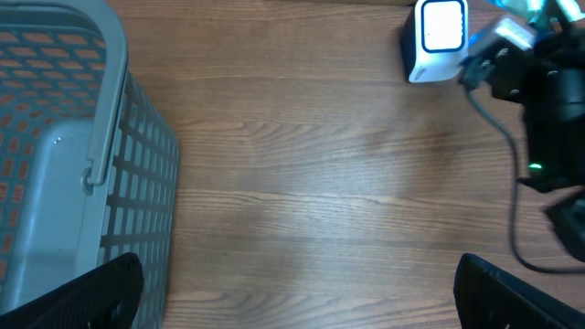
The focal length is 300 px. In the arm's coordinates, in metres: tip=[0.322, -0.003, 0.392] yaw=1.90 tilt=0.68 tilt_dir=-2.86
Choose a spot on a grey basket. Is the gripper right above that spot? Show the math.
Grey basket: at (90, 146)
Where the gripper would land: (284, 240)
Gap right in the image ~ -0.149 m
Gap up in the image ~ 0.073 m
Image right, in the arm's axes = (cos(yaw), sin(yaw)) = (cos(1.90), sin(1.90)) = (-0.323, 0.946)
Image up, in the arm's axes = (-sin(yaw), cos(yaw)) = (-0.946, -0.323)
Move = gap right * image right + gap up * image up = -0.149 * (-0.323, 0.946) + 0.073 * (-0.946, -0.323) = (-0.021, -0.165) m
Goal = tip + move = (0.322, -0.003) + (-0.021, -0.165) = (0.301, -0.168) m
Length of the move = sqrt((-0.021)**2 + (-0.165)**2) = 0.166 m
Lined up (within 0.02 m)? 0.166 >= 0.02, so no
